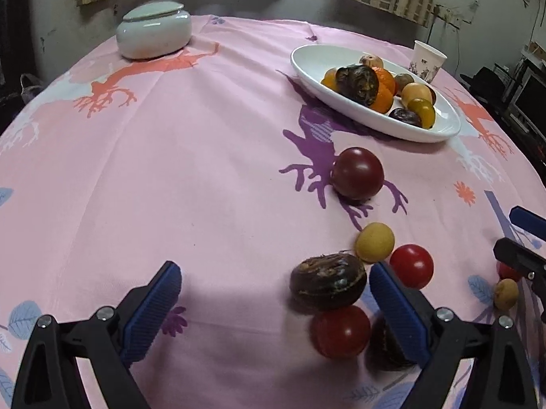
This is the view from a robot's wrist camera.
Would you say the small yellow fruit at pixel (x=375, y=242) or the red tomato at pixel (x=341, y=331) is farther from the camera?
The small yellow fruit is further away.
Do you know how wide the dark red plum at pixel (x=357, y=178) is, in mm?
40 mm wide.
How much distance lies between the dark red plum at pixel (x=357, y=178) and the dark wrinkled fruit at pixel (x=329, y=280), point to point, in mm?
~85 mm
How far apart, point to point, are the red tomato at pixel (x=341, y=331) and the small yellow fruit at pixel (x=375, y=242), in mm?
approx 62 mm
